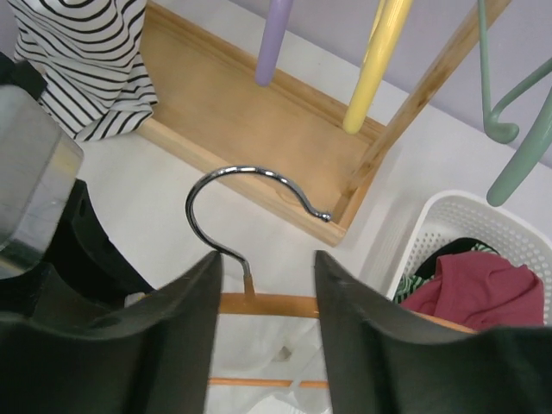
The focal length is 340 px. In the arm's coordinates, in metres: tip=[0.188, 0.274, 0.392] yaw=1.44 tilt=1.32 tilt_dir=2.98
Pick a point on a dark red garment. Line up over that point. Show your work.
Dark red garment: at (478, 292)
Spot straight below the gripper: (237, 336)
Gap right in the picture ~ 0.325 m
Gap up in the picture ~ 0.051 m
Picture right, in the arm's axes = (cos(yaw), sin(yaw)) = (cos(1.44), sin(1.44)) = (0.130, 0.991)
Picture up, in the arm's axes = (-sin(yaw), cos(yaw)) = (-0.991, 0.130)
Move = gap right * picture right + gap up * picture up = 0.325 * (0.130, 0.991) + 0.051 * (-0.991, 0.130) = (-0.008, 0.329) m
New position = tip + move = (0.188, 0.274) + (-0.008, 0.329) = (0.180, 0.603) m
Distance to move = sqrt((-0.008)**2 + 0.329**2) = 0.329 m
Lined up before moving (within 0.02 m)? 0.329 >= 0.02, so no
